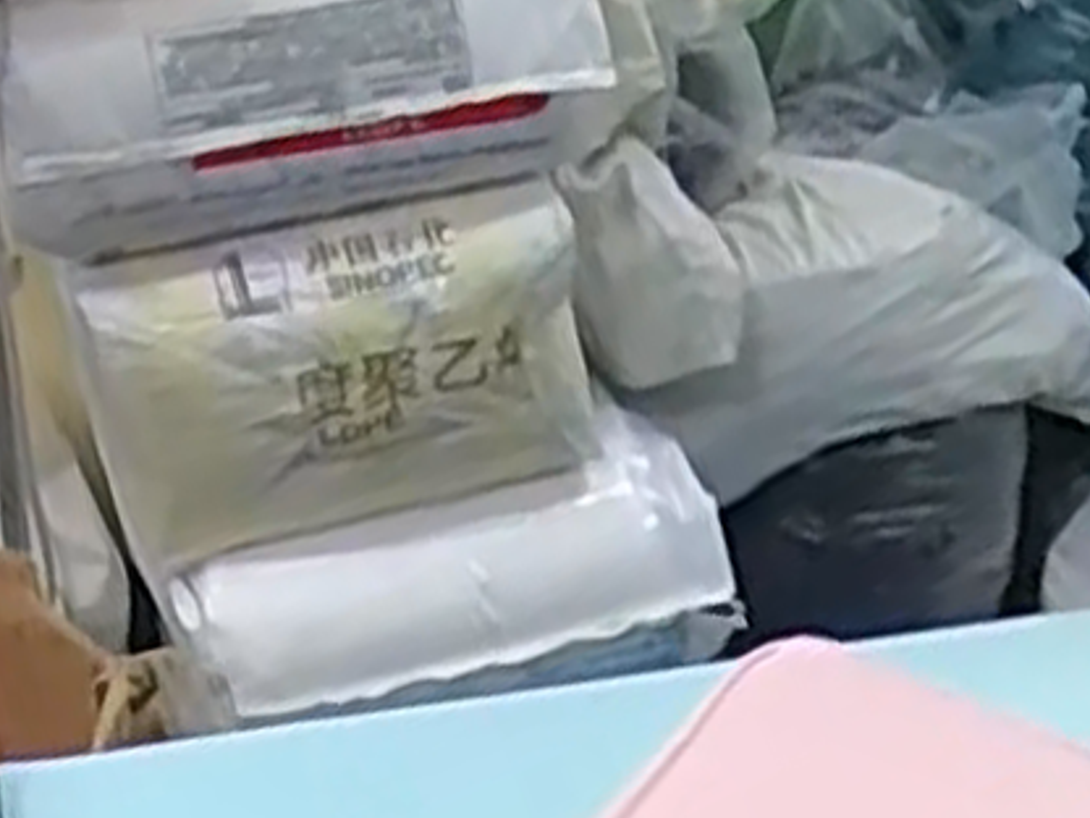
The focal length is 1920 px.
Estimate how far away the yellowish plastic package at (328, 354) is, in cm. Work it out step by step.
Edge pixels: (93, 428), (578, 330)
Real size ≈ 32.4 cm
Size in pixels = √((578 - 93)² + (428 - 330)²) = 495 px
Distance = focal length × real size / size in pixels = 1920 × 32.4 / 495 = 125.7 cm
